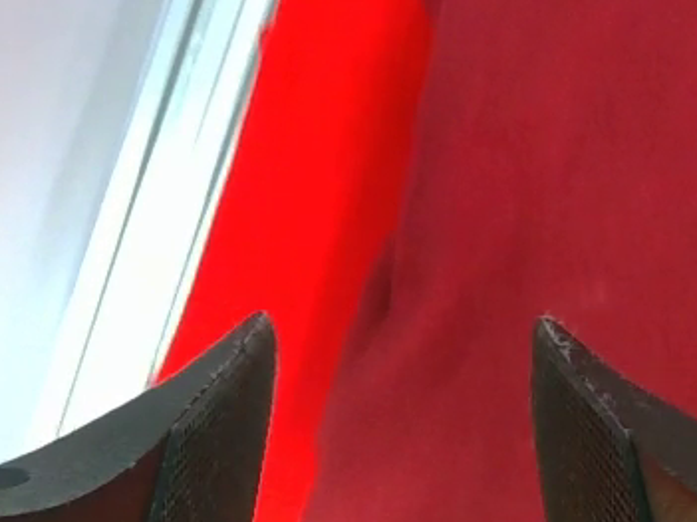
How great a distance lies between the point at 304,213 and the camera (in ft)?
0.738

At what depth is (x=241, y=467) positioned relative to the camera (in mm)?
122

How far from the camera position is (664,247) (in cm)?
17.8

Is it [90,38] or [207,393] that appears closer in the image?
[207,393]

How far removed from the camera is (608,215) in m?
0.180

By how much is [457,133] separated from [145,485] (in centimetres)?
13.0

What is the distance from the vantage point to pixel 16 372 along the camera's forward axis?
33.2 cm

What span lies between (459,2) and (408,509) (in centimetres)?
12.5

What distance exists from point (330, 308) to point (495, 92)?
0.255ft

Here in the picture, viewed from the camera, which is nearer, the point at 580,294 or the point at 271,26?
the point at 580,294

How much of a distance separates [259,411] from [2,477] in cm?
6.1

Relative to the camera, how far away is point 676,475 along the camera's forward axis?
0.258 feet

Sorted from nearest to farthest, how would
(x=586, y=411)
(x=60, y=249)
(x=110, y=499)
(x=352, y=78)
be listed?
(x=110, y=499) → (x=586, y=411) → (x=352, y=78) → (x=60, y=249)

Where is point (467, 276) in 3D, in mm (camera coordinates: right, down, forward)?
(29, 4, 187)

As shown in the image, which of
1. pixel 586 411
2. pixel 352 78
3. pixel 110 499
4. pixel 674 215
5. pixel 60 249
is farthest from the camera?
pixel 60 249

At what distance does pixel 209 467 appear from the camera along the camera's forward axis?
10.3 centimetres

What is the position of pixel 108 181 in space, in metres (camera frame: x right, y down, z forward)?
(-0.102, -0.034, 0.338)

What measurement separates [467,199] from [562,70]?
0.039 m

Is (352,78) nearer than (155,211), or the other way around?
(352,78)

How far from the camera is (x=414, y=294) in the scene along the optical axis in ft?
0.622

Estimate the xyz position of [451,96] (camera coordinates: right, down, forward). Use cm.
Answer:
(2.6, -4.1, 18.9)

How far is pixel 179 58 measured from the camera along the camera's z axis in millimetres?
330
